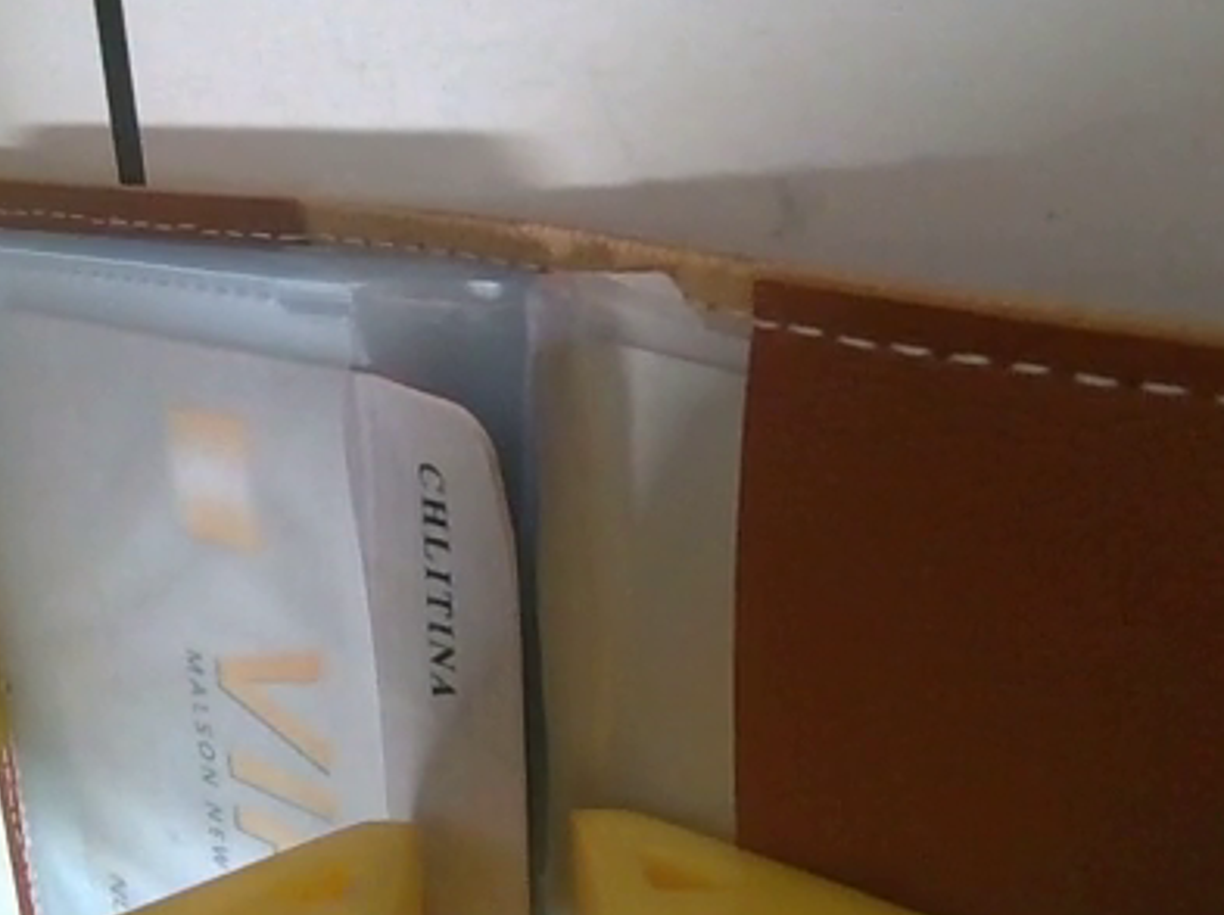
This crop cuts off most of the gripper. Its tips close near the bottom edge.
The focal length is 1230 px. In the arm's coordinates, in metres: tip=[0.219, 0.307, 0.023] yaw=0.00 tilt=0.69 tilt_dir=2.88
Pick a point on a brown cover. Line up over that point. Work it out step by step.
Brown cover: at (1100, 599)
Going straight down, the gripper lands at: (493, 880)
Error right in the image ≈ 0.038 m
Error up in the image ≈ 0.031 m
Image right, in the arm's axes = (cos(yaw), sin(yaw)) = (cos(0.00), sin(0.00)) = (1.000, 0.000)
Image up, in the arm's axes = (-sin(yaw), cos(yaw)) = (0.000, 1.000)
Move = error right * image right + error up * image up = 0.038 * (1.000, 0.000) + 0.031 * (0.000, 1.000) = (0.038, 0.031) m
Target = tip + move = (0.219, 0.307) + (0.038, 0.031) = (0.257, 0.338) m
Length of the move = sqrt(0.038^2 + 0.031^2) = 0.049 m
Lined up before the move (within 0.02 m)? 0.049 >= 0.02, so no
